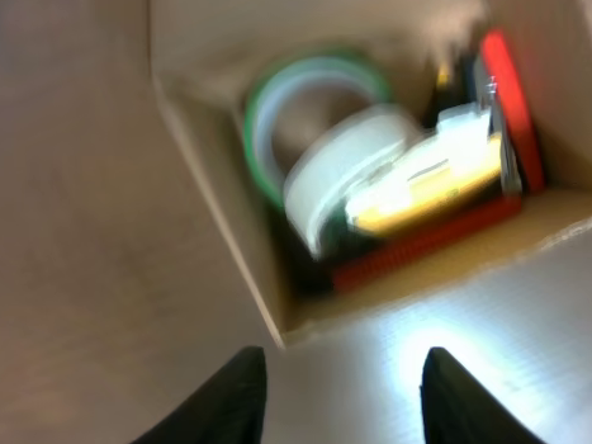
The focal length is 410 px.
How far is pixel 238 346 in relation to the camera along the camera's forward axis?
1.042 feet

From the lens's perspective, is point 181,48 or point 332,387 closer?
point 181,48

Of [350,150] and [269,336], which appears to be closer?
[350,150]

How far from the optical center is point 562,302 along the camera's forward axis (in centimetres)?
28.1

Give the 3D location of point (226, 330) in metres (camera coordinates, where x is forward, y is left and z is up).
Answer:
(0.317, 0.051, -0.082)

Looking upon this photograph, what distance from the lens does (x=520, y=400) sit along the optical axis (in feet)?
0.977

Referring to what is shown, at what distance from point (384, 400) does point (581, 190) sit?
0.204 metres

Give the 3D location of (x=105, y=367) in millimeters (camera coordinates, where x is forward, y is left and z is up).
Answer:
(335, 146, -113)

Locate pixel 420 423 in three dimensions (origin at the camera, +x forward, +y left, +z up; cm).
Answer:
(31.1, -9.7, -15.7)

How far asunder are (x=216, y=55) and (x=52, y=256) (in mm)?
192

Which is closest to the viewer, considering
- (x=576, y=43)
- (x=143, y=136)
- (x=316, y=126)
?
(x=576, y=43)

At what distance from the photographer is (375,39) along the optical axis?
0.873 ft

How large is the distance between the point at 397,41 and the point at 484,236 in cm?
13.9

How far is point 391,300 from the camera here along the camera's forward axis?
0.202 metres

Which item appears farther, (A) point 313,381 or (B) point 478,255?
(A) point 313,381

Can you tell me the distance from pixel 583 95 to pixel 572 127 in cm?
2.3

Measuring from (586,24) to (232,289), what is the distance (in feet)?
0.867

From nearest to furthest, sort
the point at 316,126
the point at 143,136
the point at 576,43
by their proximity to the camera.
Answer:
1. the point at 576,43
2. the point at 316,126
3. the point at 143,136

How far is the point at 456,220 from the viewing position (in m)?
0.244

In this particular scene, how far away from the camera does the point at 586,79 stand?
18.3 centimetres

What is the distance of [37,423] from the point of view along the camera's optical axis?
35.1cm

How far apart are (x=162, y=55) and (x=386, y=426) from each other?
318 millimetres

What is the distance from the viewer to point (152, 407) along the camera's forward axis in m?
0.336
